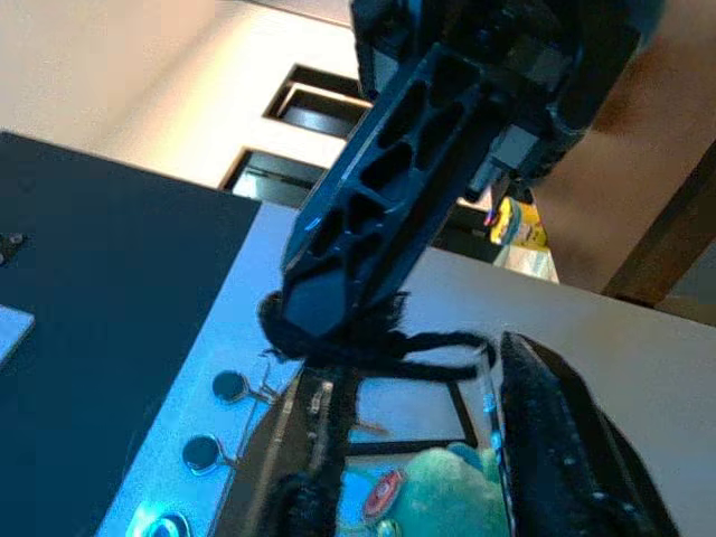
<question>The point at [435, 129]: more than 22 cm from the lens or not?</question>
<answer>No.</answer>
<question>the depth at the point at [567, 141]?</question>
<answer>10.8 cm.</answer>
<question>What depth would a depth sensor at the camera report for the point at [375, 478]?</question>
<answer>25.5 cm.</answer>
<question>What distance is the point at [618, 254] from the camera at?</question>
<answer>45.1 cm.</answer>
<question>So how far away from us is the point at [56, 342] in this picture?</question>
<answer>28.9 cm.</answer>
<question>Estimate depth: the point at [222, 295].</question>
<answer>32.4 cm.</answer>
<question>Depth estimate for the point at [538, 388], please.</question>
<answer>8.8 cm.</answer>
<question>Estimate, in the real 3D scene, the distance from the point at [435, 129] to the point at [222, 295].</question>
<answer>25.8 cm.</answer>
